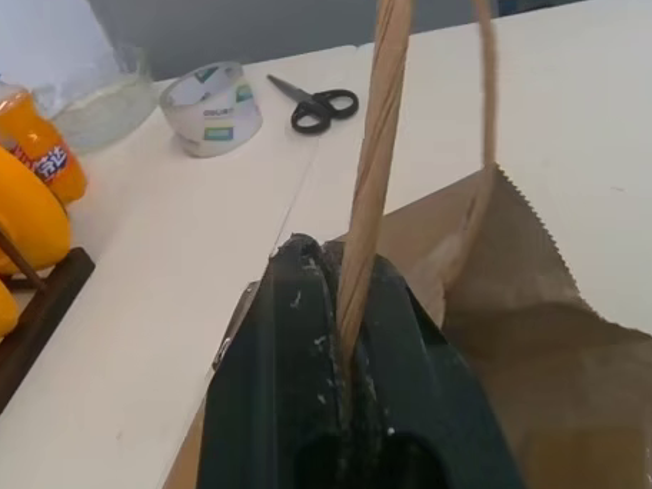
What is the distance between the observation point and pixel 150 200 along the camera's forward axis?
1.676 feet

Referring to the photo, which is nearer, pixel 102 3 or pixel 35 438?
pixel 35 438

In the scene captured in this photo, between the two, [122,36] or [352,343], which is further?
[122,36]

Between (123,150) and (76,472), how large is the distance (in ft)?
1.242

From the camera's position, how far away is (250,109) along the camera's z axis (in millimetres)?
533

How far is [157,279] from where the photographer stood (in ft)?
1.401

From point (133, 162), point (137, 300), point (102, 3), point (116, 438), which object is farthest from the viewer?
point (102, 3)

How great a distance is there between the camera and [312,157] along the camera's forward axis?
0.485 m

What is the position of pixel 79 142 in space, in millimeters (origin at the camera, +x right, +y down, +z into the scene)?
(-281, -116, 615)

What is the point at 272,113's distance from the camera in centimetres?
56.3

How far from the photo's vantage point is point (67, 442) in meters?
0.338

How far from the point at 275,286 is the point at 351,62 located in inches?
21.98

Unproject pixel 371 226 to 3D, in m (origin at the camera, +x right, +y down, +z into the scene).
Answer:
(0.006, -0.002, 0.072)

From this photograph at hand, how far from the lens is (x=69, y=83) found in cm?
71.2

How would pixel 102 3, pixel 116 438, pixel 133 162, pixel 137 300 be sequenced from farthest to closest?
pixel 102 3 > pixel 133 162 > pixel 137 300 > pixel 116 438

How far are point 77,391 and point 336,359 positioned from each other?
0.356 metres

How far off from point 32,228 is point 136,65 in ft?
1.119

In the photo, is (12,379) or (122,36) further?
(122,36)

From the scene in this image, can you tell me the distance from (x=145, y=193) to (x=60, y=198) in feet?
0.305

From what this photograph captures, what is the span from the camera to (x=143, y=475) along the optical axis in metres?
0.306

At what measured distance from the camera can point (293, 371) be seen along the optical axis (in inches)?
2.46

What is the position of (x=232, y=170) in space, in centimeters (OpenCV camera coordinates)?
(-8.5, -6.7, 50.9)

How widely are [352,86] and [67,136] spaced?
321 millimetres
